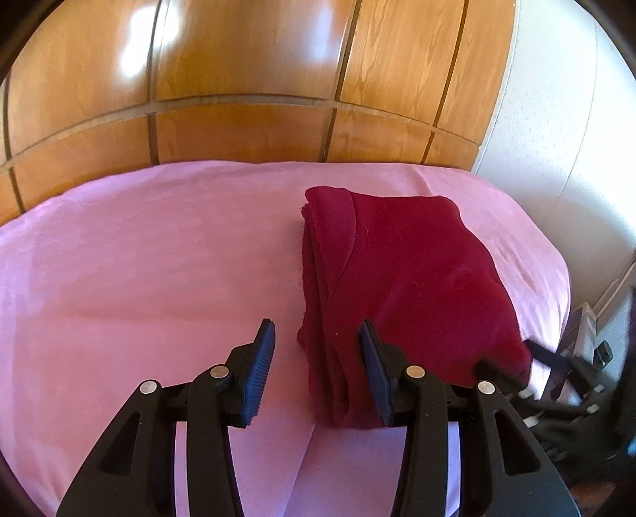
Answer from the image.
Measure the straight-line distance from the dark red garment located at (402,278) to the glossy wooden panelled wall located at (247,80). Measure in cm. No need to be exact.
44
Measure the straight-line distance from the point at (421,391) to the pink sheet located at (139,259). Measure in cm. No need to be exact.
27
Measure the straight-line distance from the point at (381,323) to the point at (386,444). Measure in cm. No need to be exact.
9
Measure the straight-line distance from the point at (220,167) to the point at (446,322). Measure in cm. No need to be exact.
45
